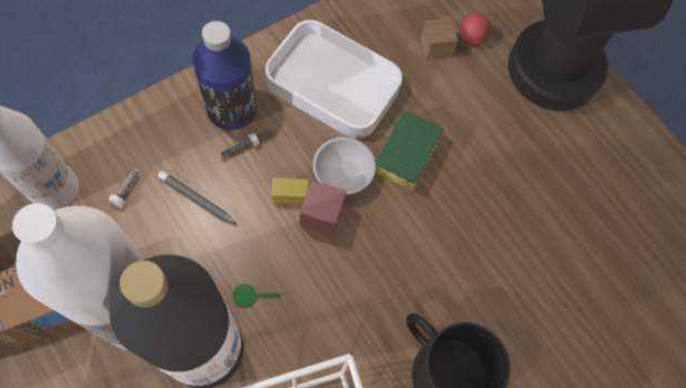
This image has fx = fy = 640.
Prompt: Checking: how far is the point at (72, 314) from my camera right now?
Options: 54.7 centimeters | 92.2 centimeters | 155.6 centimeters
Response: 54.7 centimeters

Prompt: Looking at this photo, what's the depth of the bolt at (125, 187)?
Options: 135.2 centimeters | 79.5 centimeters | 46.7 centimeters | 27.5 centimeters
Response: 79.5 centimeters

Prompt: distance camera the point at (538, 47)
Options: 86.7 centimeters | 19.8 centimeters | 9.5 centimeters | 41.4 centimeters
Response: 86.7 centimeters

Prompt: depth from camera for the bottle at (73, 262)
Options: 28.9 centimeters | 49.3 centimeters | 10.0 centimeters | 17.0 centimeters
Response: 49.3 centimeters

